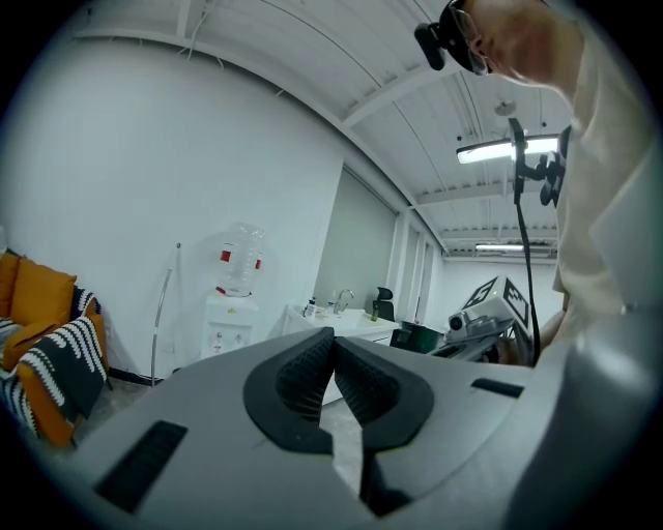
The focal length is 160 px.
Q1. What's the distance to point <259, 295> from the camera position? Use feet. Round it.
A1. around 4 ft

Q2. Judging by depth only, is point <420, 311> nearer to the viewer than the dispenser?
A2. no

